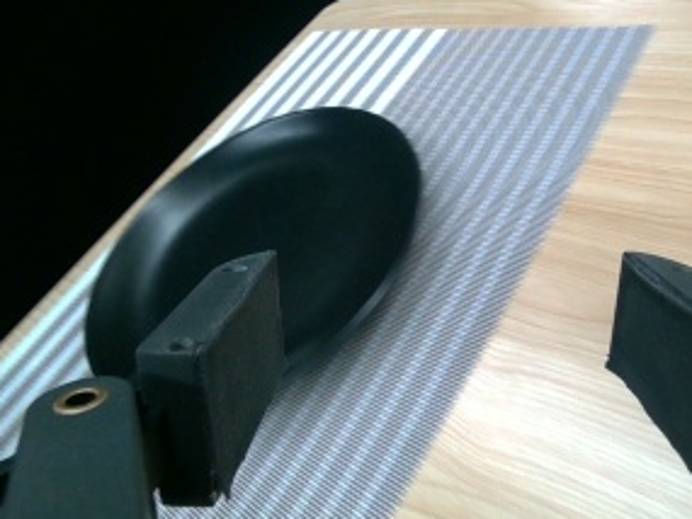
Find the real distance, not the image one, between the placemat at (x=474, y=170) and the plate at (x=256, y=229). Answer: Roughly 141 mm.
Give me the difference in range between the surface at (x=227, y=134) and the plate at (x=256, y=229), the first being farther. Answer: The surface at (x=227, y=134) is farther by 99 mm.
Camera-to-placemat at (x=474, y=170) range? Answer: Estimated at 291 mm.
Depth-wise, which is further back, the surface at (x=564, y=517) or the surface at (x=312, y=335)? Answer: The surface at (x=312, y=335) lies farther out.
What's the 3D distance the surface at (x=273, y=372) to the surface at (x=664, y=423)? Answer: Estimated: 67 mm.
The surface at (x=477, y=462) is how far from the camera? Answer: It's 198 mm away.
